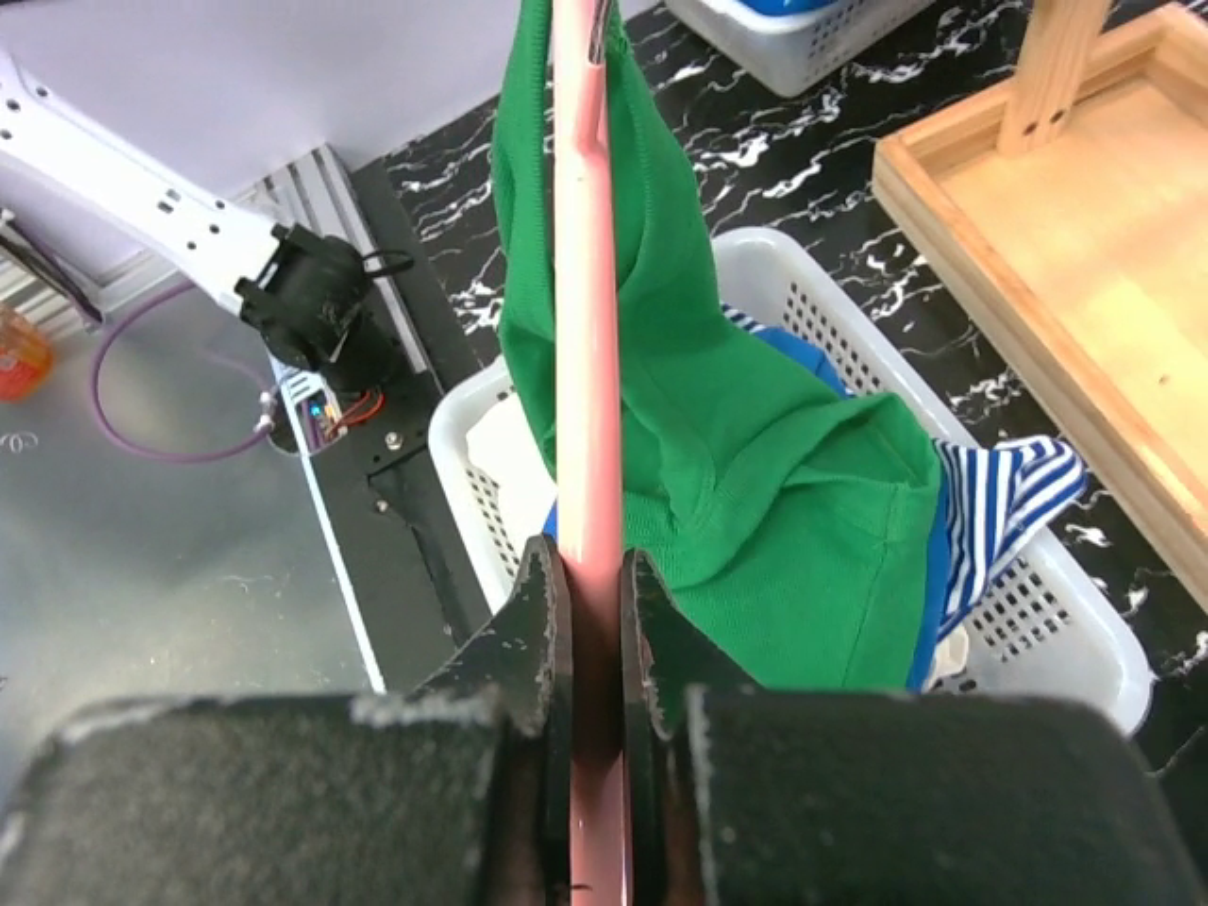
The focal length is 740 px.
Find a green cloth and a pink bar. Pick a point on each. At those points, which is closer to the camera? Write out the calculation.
Green cloth: at (782, 499), depth ~ 32.8 cm
Pink bar: at (586, 255), depth ~ 14.0 cm
Depths: 14.0 < 32.8
Answer: pink bar
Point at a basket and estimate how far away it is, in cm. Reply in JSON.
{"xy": [1046, 637], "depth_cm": 37.3}
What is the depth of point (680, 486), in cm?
30.7
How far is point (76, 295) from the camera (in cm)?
74.3
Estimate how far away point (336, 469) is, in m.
0.602
